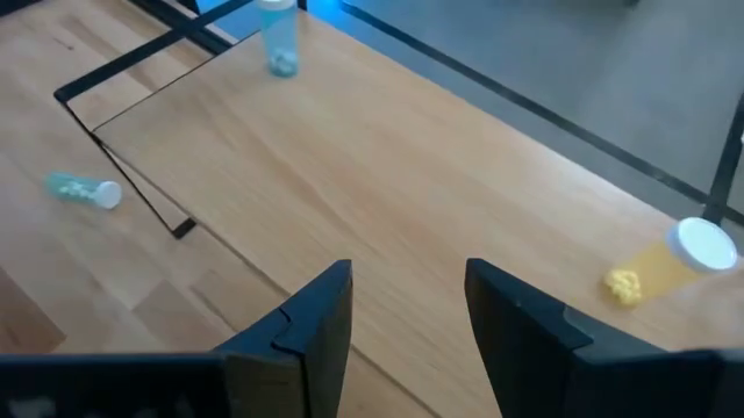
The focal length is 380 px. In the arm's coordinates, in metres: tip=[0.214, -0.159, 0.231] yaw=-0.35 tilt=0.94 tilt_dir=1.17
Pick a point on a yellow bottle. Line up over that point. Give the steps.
Yellow bottle: at (673, 261)
Going straight down, the gripper lands at: (387, 350)
Offset right in the picture ≈ 0.132 m
Offset up in the picture ≈ 0.032 m
Picture right, in the arm's axes = (cos(yaw), sin(yaw)) = (cos(-0.35), sin(-0.35)) = (0.939, -0.343)
Picture up, in the arm's axes = (-sin(yaw), cos(yaw)) = (0.343, 0.939)
Move = offset right · picture right + offset up · picture up = 0.132 · (0.939, -0.343) + 0.032 · (0.343, 0.939) = (0.135, -0.015) m
New position = tip + move = (0.214, -0.159) + (0.135, -0.015) = (0.349, -0.174) m
Distance to move = √(0.135² + (-0.015)²) = 0.136 m
Lined up already (within 0.02 m)? 0.136 ≥ 0.02, so no
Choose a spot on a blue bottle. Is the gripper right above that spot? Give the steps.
Blue bottle: at (277, 34)
Going straight down, the gripper lands at: (387, 350)
Offset right in the picture ≈ -0.079 m
Offset up in the picture ≈ 0.200 m
Picture right, in the arm's axes = (cos(yaw), sin(yaw)) = (cos(-0.35), sin(-0.35)) = (0.939, -0.343)
Picture up, in the arm's axes = (-sin(yaw), cos(yaw)) = (0.343, 0.939)
Move = offset right · picture right + offset up · picture up = -0.079 · (0.939, -0.343) + 0.200 · (0.343, 0.939) = (-0.006, 0.215) m
New position = tip + move = (0.214, -0.159) + (-0.006, 0.215) = (0.208, 0.056) m
Distance to move = √((-0.006)² + 0.215²) = 0.215 m
Lined up (within 0.02 m)? 0.215 ≥ 0.02, so no
